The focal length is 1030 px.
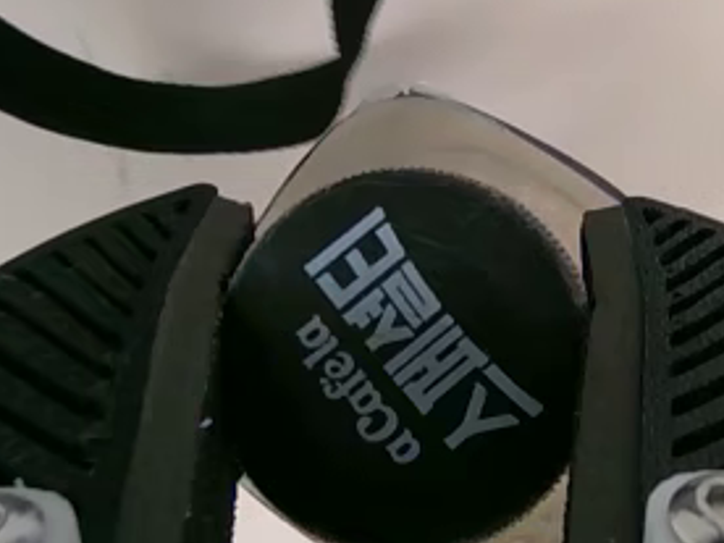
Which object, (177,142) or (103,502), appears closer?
(103,502)

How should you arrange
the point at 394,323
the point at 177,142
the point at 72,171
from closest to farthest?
1. the point at 394,323
2. the point at 177,142
3. the point at 72,171

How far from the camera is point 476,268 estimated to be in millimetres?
103

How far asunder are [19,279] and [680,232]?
70mm

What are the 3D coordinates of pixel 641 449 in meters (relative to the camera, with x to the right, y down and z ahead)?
(0.022, 0.014, 0.082)

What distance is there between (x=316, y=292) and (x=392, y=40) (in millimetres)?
287

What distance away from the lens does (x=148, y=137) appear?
12.27 inches

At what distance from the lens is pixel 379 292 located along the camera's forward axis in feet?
0.342

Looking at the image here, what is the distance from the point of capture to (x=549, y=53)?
37.6cm

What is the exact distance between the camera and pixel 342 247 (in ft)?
0.345

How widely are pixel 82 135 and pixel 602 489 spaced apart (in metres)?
0.249

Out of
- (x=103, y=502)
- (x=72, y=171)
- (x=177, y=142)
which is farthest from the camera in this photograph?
(x=72, y=171)

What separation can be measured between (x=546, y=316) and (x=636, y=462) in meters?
0.024

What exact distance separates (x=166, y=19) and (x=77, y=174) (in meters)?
0.067

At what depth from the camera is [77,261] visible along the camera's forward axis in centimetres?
11.2

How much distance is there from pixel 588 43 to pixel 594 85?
1.8cm

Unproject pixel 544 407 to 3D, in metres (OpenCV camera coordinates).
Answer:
(0.018, 0.013, 0.103)

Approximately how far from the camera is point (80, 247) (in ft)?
0.373

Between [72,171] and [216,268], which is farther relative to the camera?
[72,171]

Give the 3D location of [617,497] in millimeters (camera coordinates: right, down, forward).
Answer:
(20, 17, 79)

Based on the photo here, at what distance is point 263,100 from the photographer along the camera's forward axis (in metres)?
0.316

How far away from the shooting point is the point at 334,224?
10.5 centimetres

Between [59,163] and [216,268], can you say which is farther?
[59,163]
